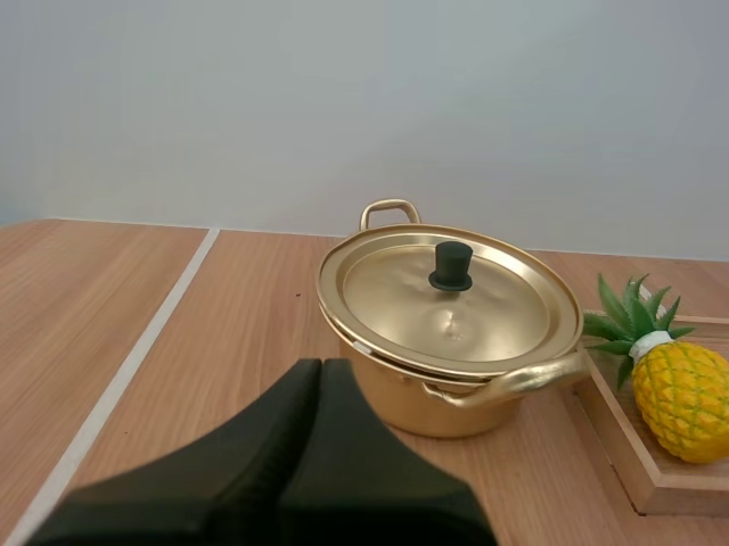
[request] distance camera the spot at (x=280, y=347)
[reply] 33.7 centimetres or so.
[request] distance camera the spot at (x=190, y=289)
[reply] 39.2 centimetres or so.
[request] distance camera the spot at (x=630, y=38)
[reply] 39.1 centimetres or so.
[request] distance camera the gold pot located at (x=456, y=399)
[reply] 22.9 centimetres or so.
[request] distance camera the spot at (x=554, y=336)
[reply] 25.7 centimetres or so.
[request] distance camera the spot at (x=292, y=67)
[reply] 40.5 centimetres or so.
